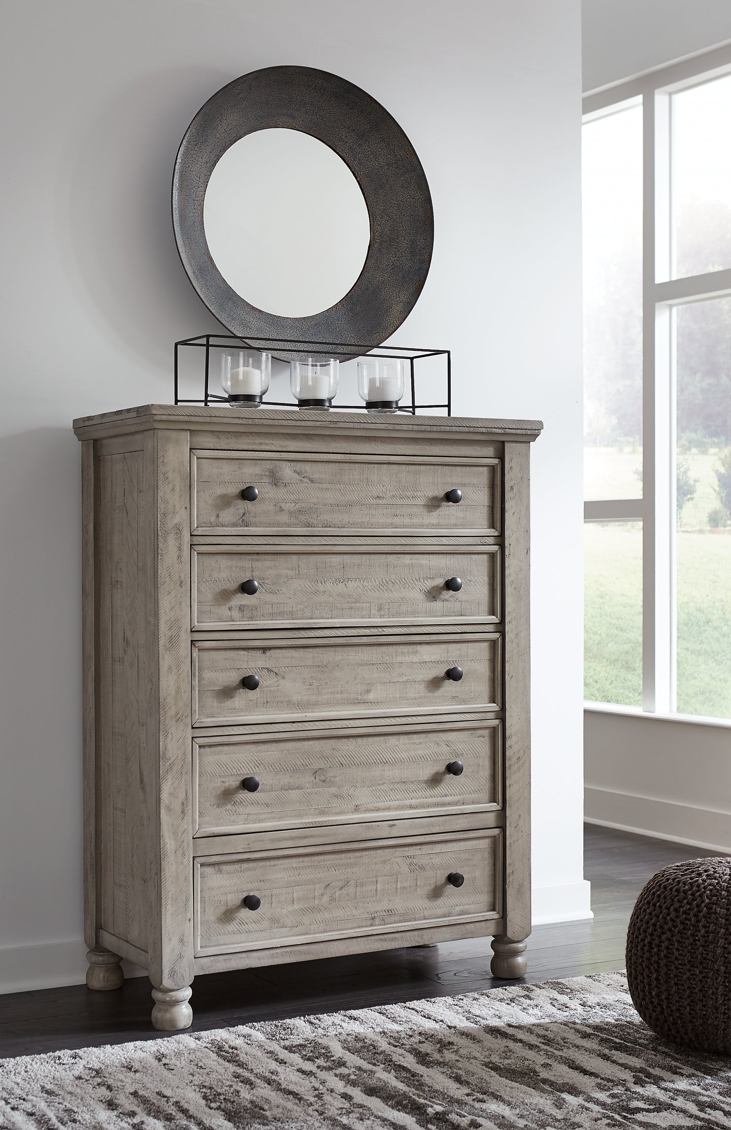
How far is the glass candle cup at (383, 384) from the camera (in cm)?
278.9
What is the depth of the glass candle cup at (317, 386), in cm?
272.3
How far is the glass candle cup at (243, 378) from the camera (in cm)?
267.8
